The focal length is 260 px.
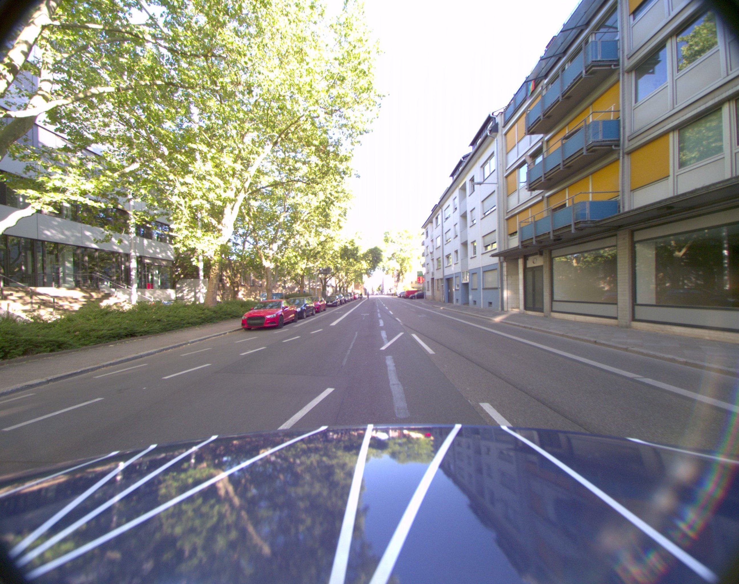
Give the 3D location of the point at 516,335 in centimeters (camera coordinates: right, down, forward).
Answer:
(549, 154, 976)

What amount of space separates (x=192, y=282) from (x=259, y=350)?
119ft

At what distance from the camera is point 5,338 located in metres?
6.24

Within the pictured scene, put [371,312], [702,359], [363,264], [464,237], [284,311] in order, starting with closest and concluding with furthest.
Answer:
1. [702,359]
2. [284,311]
3. [371,312]
4. [464,237]
5. [363,264]

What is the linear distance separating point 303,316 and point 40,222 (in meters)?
18.0

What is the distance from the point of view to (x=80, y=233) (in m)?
19.0

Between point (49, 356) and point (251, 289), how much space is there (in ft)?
151

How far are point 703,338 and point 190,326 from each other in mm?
18259

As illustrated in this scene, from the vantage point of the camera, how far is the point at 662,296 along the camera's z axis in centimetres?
1275

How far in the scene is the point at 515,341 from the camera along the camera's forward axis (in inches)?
338

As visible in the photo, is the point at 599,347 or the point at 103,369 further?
the point at 599,347

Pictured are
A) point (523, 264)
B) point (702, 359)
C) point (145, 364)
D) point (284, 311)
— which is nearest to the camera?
point (702, 359)

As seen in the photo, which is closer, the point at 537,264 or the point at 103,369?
the point at 103,369

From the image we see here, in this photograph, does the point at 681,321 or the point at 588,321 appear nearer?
the point at 681,321

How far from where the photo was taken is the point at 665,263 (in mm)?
12676

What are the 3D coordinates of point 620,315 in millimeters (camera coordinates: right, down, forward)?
(8791, 718, 9147)

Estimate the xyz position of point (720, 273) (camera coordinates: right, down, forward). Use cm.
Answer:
(1711, -104, 1269)

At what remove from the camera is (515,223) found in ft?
52.6

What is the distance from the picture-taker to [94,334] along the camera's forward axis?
8.35m

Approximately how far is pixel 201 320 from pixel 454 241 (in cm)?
2424

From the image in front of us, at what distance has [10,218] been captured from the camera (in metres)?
6.75

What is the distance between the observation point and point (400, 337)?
31.2 feet

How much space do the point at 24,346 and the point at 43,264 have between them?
18.3m
